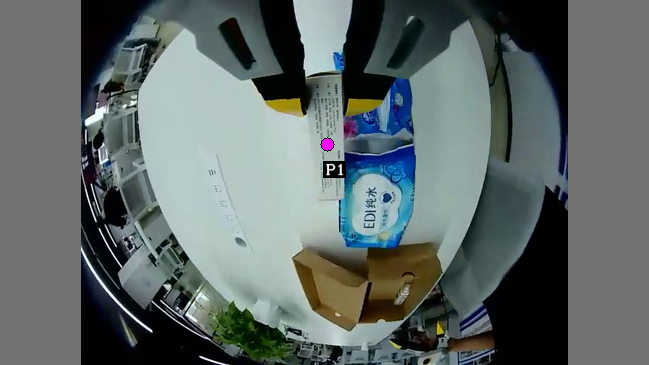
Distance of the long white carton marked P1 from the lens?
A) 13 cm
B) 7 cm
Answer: A)
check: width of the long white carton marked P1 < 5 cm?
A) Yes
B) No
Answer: A)
